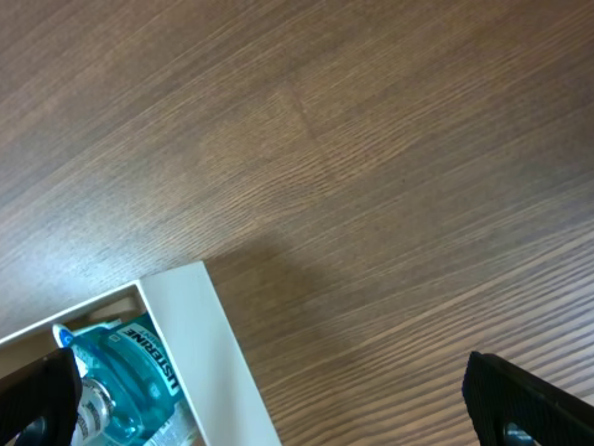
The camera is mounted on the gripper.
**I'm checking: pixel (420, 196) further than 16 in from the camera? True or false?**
False

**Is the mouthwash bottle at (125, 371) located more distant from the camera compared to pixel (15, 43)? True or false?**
False

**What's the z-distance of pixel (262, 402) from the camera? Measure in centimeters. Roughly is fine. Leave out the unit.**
35

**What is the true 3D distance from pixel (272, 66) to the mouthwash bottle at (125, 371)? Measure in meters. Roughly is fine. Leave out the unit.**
0.26

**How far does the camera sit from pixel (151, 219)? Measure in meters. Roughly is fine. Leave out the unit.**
0.36

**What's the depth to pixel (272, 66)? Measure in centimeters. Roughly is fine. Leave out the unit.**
34

